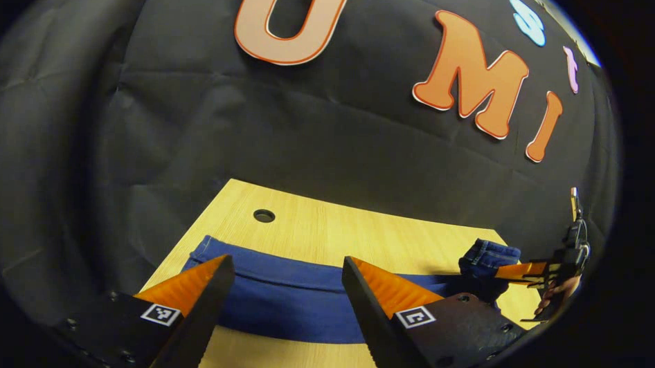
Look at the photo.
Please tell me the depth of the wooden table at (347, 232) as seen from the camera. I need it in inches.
The camera is 23.7 in from the wooden table at (347, 232).
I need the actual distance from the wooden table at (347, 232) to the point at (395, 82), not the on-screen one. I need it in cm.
Looks like 45.9 cm.
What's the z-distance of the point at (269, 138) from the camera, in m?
Around 0.561 m.
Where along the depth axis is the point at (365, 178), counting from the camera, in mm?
Depth: 639 mm.
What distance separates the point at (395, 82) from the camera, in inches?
The camera is 18.4 in from the point at (395, 82).
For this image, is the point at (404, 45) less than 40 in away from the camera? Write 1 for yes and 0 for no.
1
